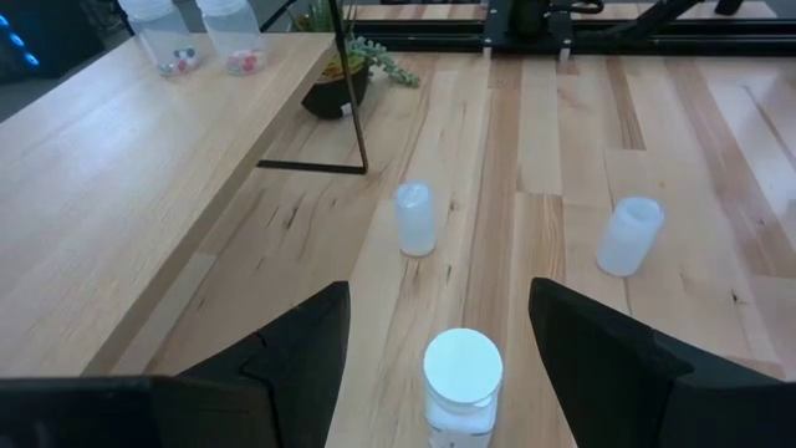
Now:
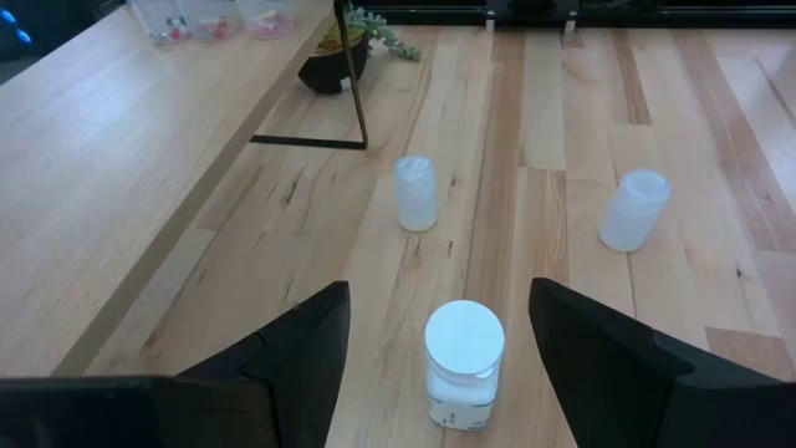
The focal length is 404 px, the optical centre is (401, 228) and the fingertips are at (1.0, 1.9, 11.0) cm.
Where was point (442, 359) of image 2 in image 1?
[441, 388]
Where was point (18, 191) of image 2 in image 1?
[22, 223]
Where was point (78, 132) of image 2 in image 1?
[87, 162]
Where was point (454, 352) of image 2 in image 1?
[453, 381]
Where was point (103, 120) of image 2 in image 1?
[111, 150]
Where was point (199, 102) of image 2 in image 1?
[205, 132]
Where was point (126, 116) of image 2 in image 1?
[134, 145]
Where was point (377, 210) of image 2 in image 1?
[376, 235]
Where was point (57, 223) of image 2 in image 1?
[66, 252]
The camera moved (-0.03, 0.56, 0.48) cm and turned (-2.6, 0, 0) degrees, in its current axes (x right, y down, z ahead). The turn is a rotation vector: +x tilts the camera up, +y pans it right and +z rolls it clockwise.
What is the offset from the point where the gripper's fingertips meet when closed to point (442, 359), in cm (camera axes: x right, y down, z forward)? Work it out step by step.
In image 1: (441, 388)
Lens distortion: small
With the camera's turn undone = (441, 388) rotated by (2.6, 0, 0) degrees = (440, 367)
Disparity in y = 367 - 359 = 8 px, too small to triangulate
Depth ~ 19.3 cm
Right of the camera = (x - centre x) * depth / focal length = (442 - 401) * 19.3 / 404 = 2.0 cm
Down from the camera = (y - centre y) * depth / focal length = (359 - 228) * 19.3 / 404 = 6.3 cm
From the fingertips = (right, down, depth) - fingertips = (2.0, 6.3, 19.3) - (1.0, 1.9, 11.0) = (1.0, 4.4, 8.3) cm
Between the fingers? no
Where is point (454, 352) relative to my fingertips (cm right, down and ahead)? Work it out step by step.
In image 1: (453, 381)
Lens distortion: small
With the camera's turn undone = (453, 381) rotated by (2.6, 0, 0) degrees = (452, 360)
Disparity in y = 360 - 352 = 8 px, too small to triangulate
Depth ~ 19.5 cm
Right of the camera = (x - centre x) * depth / focal length = (454 - 401) * 19.5 / 404 = 2.6 cm
Down from the camera = (y - centre y) * depth / focal length = (352 - 228) * 19.5 / 404 = 6.0 cm
From the fingertips = (right, down, depth) - fingertips = (2.6, 6.0, 19.5) - (1.0, 1.9, 11.0) = (1.6, 4.1, 8.5) cm
Between the fingers? no
